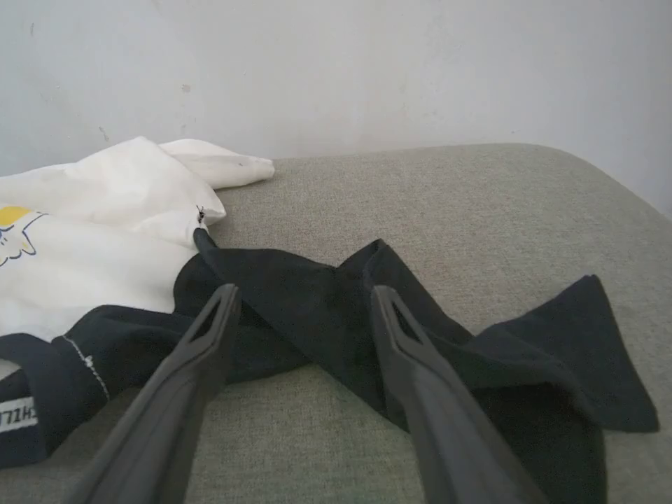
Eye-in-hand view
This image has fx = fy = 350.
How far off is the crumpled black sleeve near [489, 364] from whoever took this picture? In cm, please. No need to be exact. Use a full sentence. The estimated depth of the crumpled black sleeve near [489, 364] from the camera is 15 centimetres.
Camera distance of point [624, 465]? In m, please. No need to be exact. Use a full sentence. From the viewpoint of this photo, point [624, 465] is 0.14 metres away.
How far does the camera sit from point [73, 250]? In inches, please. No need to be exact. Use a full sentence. Point [73, 250] sits 7 inches from the camera.
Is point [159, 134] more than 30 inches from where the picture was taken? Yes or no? No.
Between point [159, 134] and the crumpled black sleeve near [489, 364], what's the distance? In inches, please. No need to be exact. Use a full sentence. The Euclidean distance from point [159, 134] to the crumpled black sleeve near [489, 364] measures 18 inches.
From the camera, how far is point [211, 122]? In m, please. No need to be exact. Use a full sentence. Along the camera's viewing axis, point [211, 122] is 0.43 metres out.
